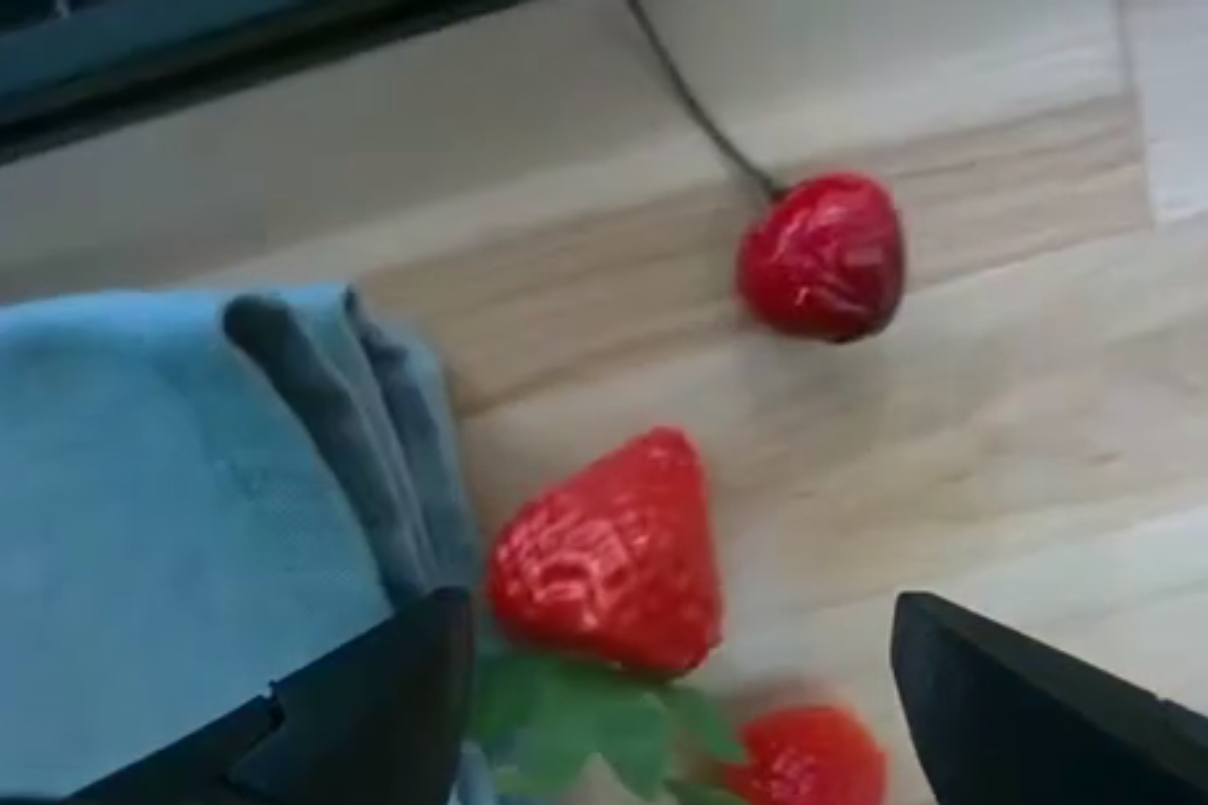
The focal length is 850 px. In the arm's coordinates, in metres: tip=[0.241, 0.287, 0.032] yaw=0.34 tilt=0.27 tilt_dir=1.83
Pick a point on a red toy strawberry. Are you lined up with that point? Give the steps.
Red toy strawberry: at (610, 552)
Going straight down, the gripper lands at: (686, 625)
Gap right in the image ≈ -0.009 m
Gap up in the image ≈ 0.010 m
Image right, in the arm's axes = (cos(yaw), sin(yaw)) = (cos(0.34), sin(0.34)) = (0.943, 0.333)
Image up, in the arm's axes = (-sin(yaw), cos(yaw)) = (-0.333, 0.943)
Move = gap right * image right + gap up * image up = -0.009 * (0.943, 0.333) + 0.010 * (-0.333, 0.943) = (-0.012, 0.006) m
Goal = tip + move = (0.241, 0.287) + (-0.012, 0.006) = (0.229, 0.293) m
Length of the move = sqrt((-0.012)^2 + 0.006^2) = 0.013 m
Lined up (within 0.02 m)? 0.013 < 0.02, so yes
